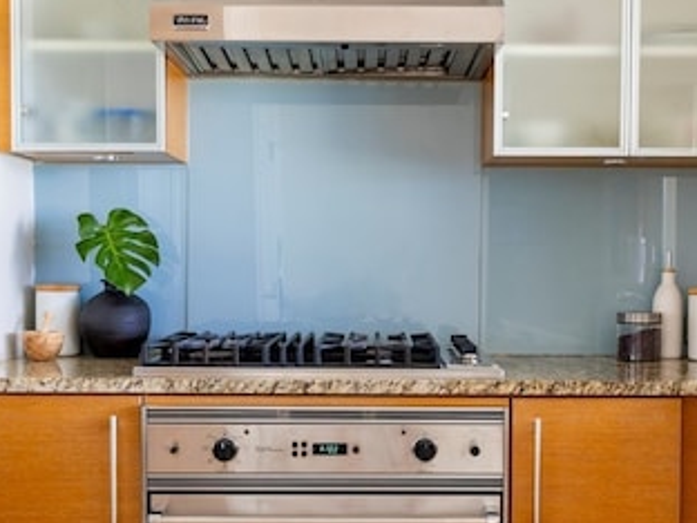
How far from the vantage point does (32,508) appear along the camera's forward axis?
2.30 meters

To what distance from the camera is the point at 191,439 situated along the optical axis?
227 cm

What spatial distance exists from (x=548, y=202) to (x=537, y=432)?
0.86 m

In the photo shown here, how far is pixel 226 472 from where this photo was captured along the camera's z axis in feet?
7.46

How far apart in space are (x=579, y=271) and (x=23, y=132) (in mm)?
1458

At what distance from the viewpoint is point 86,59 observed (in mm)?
2663

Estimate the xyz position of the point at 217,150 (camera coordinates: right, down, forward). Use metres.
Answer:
(-0.35, -0.29, 2.95)

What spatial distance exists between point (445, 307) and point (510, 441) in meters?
0.70

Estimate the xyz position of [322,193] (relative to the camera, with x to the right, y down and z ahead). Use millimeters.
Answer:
(-67, -181, 2936)

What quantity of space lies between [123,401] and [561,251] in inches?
49.5

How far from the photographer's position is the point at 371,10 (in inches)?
95.7

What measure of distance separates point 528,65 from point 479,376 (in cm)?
80

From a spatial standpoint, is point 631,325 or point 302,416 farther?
point 631,325

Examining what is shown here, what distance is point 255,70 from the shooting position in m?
2.86

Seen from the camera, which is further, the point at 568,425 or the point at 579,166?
the point at 579,166

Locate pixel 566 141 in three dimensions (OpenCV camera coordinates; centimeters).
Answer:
(53, -29, 262)

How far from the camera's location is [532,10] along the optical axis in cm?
263

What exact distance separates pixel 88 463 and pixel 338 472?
528mm

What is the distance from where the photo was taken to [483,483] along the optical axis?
2262mm

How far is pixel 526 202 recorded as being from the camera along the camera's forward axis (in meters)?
2.93
